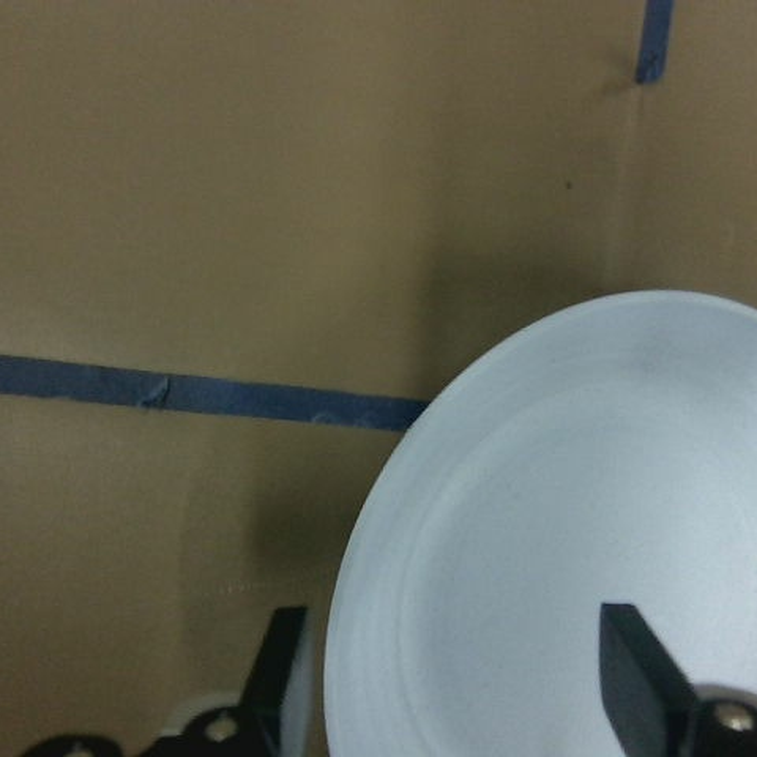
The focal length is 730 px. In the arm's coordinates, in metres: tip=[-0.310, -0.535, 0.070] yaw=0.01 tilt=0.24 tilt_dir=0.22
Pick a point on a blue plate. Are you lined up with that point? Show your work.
Blue plate: pixel (406, 519)
Spot straight below the gripper: (395, 569)
Error right in the picture ≈ 0.003 m
Error up in the picture ≈ 0.015 m
Picture right, in the arm's axes = (cos(yaw), sin(yaw)) = (cos(0.01), sin(0.01)) = (1.000, 0.010)
Picture up, in the arm's axes = (-sin(yaw), cos(yaw)) = (-0.010, 1.000)
Move = error right · picture right + error up · picture up = 0.003 · (1.000, 0.010) + 0.015 · (-0.010, 1.000) = (0.003, 0.015) m
New position = tip + move = (-0.310, -0.535) + (0.003, 0.015) = (-0.307, -0.520) m
Length of the move = √(0.003² + 0.015²) = 0.015 m
Lined up (within 0.02 m)? 0.015 < 0.02, so yes
